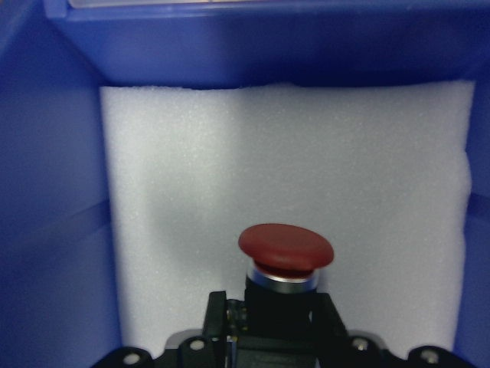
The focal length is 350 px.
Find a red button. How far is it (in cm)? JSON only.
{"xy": [283, 249], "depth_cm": 13.7}
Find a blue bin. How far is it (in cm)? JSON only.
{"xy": [62, 51], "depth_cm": 13.3}
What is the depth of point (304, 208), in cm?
17.2
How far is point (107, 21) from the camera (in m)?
0.126
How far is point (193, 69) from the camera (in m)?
0.155
